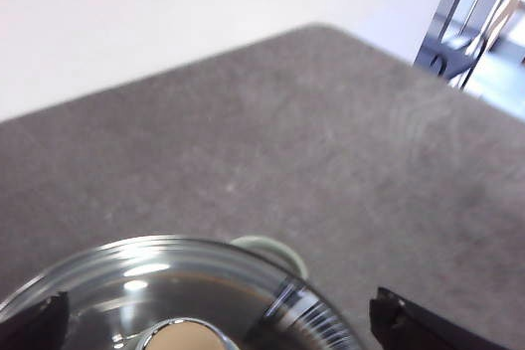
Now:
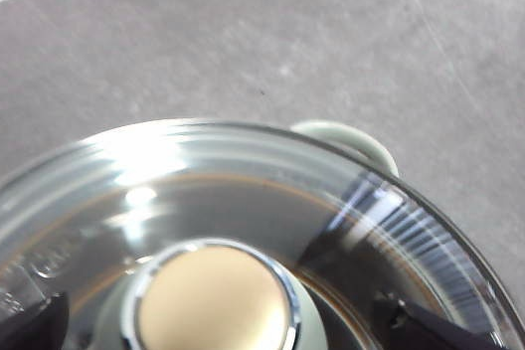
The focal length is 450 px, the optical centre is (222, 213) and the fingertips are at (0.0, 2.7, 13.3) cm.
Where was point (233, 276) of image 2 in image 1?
[198, 340]
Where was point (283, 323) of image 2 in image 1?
out of view
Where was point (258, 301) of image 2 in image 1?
out of view
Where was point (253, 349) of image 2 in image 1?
out of view
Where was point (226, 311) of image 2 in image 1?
out of view
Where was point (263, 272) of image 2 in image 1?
[216, 339]
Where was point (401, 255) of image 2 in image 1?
[317, 341]
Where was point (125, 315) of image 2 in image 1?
out of view
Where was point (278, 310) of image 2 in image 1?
out of view
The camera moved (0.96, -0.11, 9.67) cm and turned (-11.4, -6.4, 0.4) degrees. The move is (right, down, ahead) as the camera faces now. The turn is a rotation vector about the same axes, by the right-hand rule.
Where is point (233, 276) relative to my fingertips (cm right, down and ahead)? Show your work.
Same point in image 1: (198, 340)
Lens distortion: small
Corrected for the turn = (198, 340) rotated by (11.4, 6.4, -0.4) degrees = (249, 247)
Parallax in y = 247 - 276 = -29 px
Pixels from centre = 247 - 213 = 34 px
Depth = (focal length * move down - pixels from centre * move ahead) / parallax = (450 * (-0.11) - 34 * 9.67) / (-29) = (-49.5 - 328.78) / (-29) = -378.28 / (-29) = 13.0 cm
Right of the camera = (x - centre x) * depth / focal length = (233 - 222) * 13.0 / 450 = 0.3 cm
Down from the camera = (y - centre y) * depth / focal length = (276 - 213) * 13.0 / 450 = 1.8 cm
Offset = (right, down, depth) - fingertips = (0.3, 1.8, 13.0) - (0.0, 2.7, 13.3) = (0.3, -0.9, -0.3) cm
Is that point where the fingertips would close? yes
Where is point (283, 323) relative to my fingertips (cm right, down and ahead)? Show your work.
Same point in image 1: out of view, so can't triangulate
Depth: about 11.8 cm
Right of the camera = (x - centre x) * depth / focal length = (283 - 222) * 11.8 / 450 = 1.6 cm
Down from the camera = (y - centre y) * depth / focal length = (323 - 213) * 11.8 / 450 = 2.9 cm
Offset = (right, down, depth) - fingertips = (1.6, 2.9, 11.8) - (0.0, 2.7, 13.3) = (1.6, 0.2, -1.5) cm
Is that point where the fingertips would close? yes
